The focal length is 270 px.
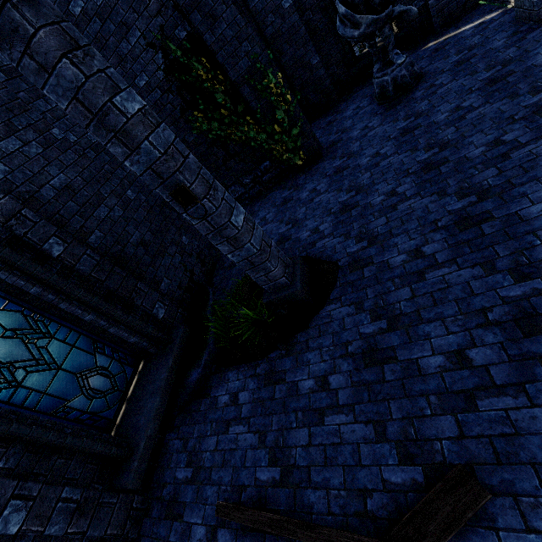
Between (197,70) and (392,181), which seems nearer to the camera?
(392,181)

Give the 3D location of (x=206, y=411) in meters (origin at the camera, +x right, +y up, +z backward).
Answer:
(-1.03, -2.22, -4.30)

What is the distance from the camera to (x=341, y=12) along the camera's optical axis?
5754 mm

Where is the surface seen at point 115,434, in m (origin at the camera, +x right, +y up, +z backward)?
(-2.41, -2.54, -4.20)

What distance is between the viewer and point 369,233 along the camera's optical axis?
14.6 ft

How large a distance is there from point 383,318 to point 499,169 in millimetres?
2602

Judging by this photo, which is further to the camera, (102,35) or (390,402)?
(102,35)

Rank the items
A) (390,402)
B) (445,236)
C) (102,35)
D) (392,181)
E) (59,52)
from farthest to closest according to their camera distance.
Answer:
(102,35) → (392,181) → (445,236) → (390,402) → (59,52)

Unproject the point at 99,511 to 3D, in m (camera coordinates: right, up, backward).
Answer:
(-2.18, -3.06, -3.45)

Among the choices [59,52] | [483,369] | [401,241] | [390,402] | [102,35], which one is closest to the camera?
[59,52]

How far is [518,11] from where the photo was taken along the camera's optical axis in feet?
17.5

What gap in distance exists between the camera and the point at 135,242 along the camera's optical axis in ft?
17.7

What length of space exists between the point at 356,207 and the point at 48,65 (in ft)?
14.7

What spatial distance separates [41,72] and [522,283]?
483 centimetres

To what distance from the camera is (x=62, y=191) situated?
4.59m

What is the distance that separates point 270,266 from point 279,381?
1.62 metres

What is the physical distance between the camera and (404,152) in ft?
17.0

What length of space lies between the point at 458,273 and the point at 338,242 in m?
1.97

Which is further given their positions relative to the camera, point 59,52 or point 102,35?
point 102,35

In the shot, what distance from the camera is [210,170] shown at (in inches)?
314

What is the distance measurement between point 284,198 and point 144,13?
4.74 meters

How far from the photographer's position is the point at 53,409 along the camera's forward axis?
3799mm

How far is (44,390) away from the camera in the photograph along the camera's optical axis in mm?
3789
